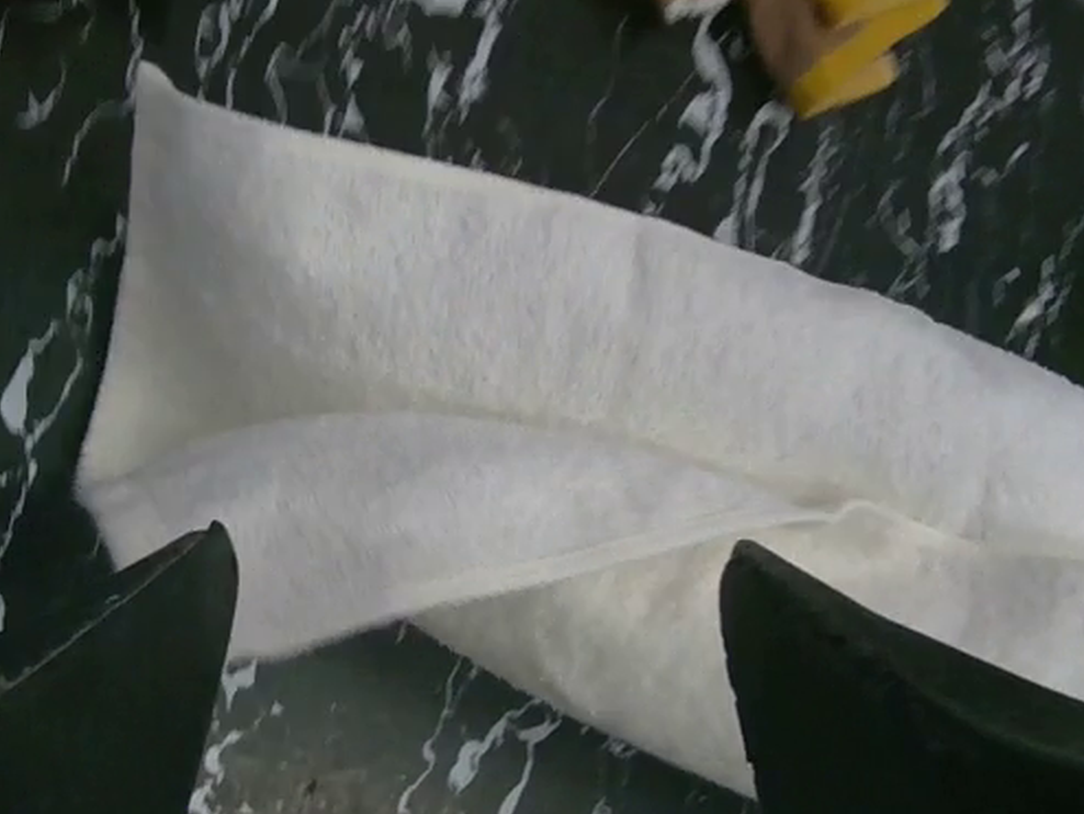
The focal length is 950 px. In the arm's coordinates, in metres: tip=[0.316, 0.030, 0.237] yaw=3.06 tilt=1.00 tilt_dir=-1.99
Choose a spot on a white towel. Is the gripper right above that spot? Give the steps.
White towel: pixel (483, 391)
Going straight down, the gripper lands at: (206, 503)
Error right in the picture ≈ 0.056 m
Error up in the picture ≈ 0.035 m
Picture right, in the arm's axes = (cos(yaw), sin(yaw)) = (cos(3.06), sin(3.06)) = (-0.997, 0.082)
Picture up, in the arm's axes = (-sin(yaw), cos(yaw)) = (-0.082, -0.997)
Move = error right × picture right + error up × picture up = 0.056 × (-0.997, 0.082) + 0.035 × (-0.082, -0.997) = (-0.059, -0.030) m
New position = tip + move = (0.316, 0.030) + (-0.059, -0.030) = (0.257, 0.000) m
Length of the move = √((-0.059)² + (-0.030)²) = 0.066 m
Lined up (within 0.02 m)? 0.066 ≥ 0.02, so no
